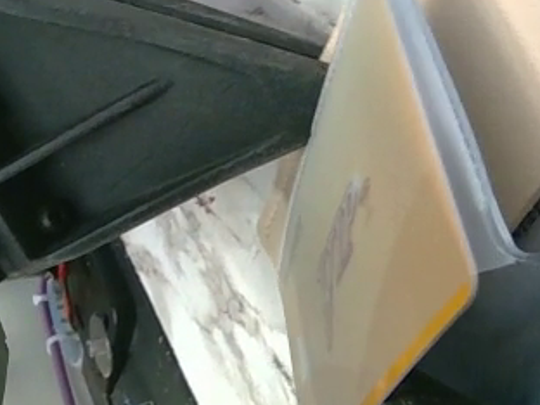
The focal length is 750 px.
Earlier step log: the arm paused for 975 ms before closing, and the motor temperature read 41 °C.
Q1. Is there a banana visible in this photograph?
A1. No, there is not.

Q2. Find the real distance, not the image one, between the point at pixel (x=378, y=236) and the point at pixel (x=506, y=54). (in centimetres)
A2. 3.2 centimetres

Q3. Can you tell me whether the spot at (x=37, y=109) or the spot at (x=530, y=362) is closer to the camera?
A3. the spot at (x=530, y=362)

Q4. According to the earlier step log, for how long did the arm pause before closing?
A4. The arm paused for 975 ms before closing.

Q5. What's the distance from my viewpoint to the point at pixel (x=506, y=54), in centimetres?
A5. 11.3 centimetres

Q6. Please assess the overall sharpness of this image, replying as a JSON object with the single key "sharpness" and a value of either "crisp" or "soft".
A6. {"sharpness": "soft"}

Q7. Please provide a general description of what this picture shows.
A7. A dark gripper part touches or nearly touches a flat, pale tan, card-like object with a yellow-orange edge, with a white marbled surface and some wiring visible nearby.

